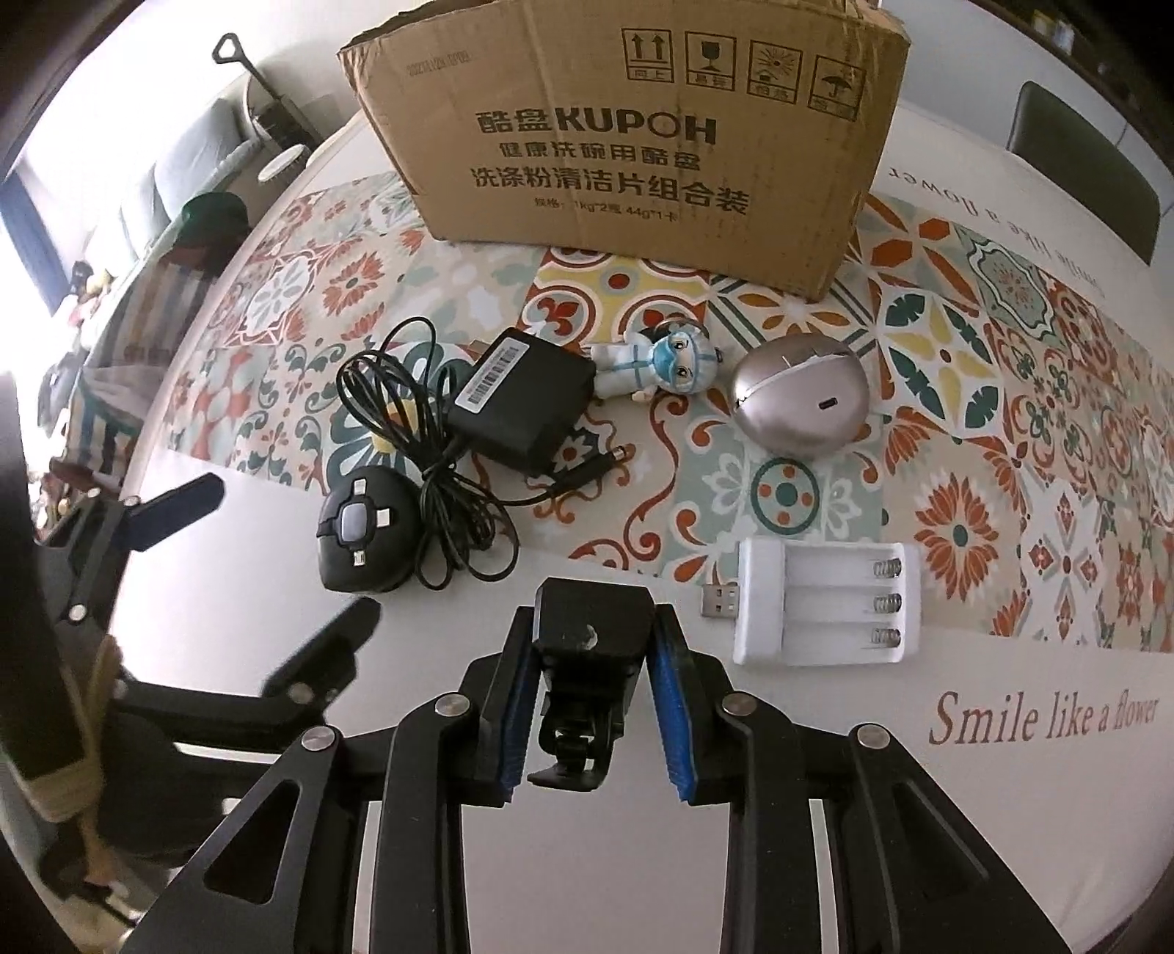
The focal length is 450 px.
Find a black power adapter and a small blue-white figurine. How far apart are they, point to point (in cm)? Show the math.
Black power adapter: pixel (527, 392), depth ≈ 16.8 cm
Small blue-white figurine: pixel (679, 359), depth ≈ 16.8 cm
Offset across the image ≈ 6.0 cm
Depth offset = 16.8 − 16.8 = 0.0 cm
Total distance = √(offset across the image² + depth offset²) = √(6.0² + 0.0²) = 6.0 cm
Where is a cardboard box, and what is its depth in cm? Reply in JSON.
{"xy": [698, 133], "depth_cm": 12.5}
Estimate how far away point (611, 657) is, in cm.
9.6
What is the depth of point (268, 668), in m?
0.182
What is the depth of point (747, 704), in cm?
7.5
